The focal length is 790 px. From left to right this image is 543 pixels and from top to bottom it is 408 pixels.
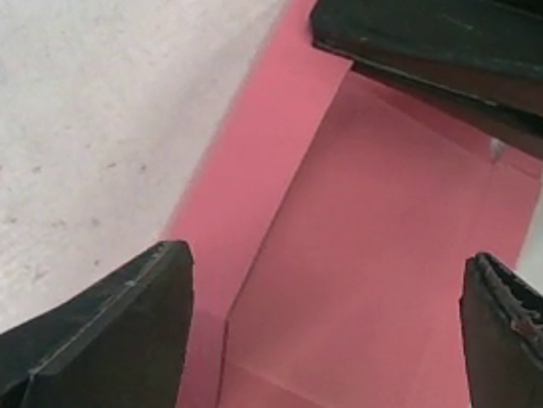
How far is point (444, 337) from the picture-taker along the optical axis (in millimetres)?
291

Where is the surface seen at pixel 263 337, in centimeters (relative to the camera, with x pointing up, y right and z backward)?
(-4.5, -0.2, -27.0)

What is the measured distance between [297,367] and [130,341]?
0.543 ft

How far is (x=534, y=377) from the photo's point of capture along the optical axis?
86 mm

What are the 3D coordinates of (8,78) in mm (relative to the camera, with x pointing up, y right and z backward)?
(41, -84, -261)

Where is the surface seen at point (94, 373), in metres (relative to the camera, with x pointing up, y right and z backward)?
(-0.021, -0.022, -0.100)

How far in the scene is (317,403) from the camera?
0.891 feet

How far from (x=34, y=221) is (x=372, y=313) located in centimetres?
12.0

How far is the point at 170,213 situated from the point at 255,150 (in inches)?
3.50

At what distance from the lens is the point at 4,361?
0.306 feet

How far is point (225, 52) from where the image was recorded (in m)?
0.287

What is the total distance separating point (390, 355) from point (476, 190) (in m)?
0.076

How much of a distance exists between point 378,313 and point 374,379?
2.3 centimetres

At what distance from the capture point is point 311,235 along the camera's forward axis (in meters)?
0.283

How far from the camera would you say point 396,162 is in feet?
0.983

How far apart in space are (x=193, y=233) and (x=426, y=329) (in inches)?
5.39

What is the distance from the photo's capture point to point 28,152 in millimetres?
259

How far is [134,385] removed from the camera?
0.381 feet
